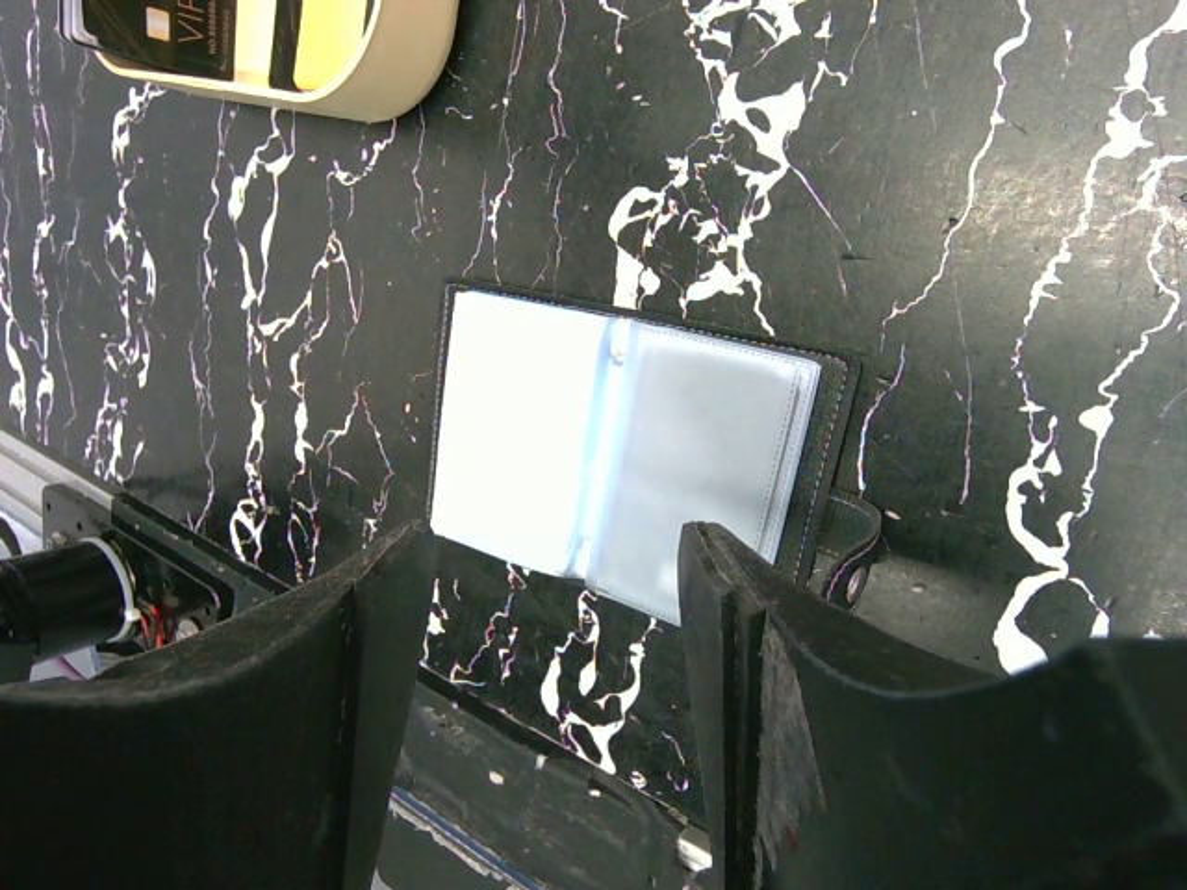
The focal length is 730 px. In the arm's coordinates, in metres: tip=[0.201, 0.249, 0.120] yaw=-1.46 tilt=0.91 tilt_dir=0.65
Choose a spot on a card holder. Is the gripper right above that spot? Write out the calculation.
Card holder: at (599, 427)
Where the gripper would land: (737, 468)
Offset right in the image ≈ -0.049 m
Offset up in the image ≈ 0.010 m
Image right, in the arm's axes = (cos(yaw), sin(yaw)) = (cos(-1.46), sin(-1.46)) = (0.111, -0.994)
Image up, in the arm's axes = (-sin(yaw), cos(yaw)) = (0.994, 0.111)
Move = offset right · image right + offset up · image up = -0.049 · (0.111, -0.994) + 0.010 · (0.994, 0.111) = (0.005, 0.050) m
Target = tip + move = (0.201, 0.249) + (0.005, 0.050) = (0.206, 0.299) m
Length of the move = √(0.005² + 0.050²) = 0.050 m
Lined up (within 0.02 m)? 0.050 ≥ 0.02, so no
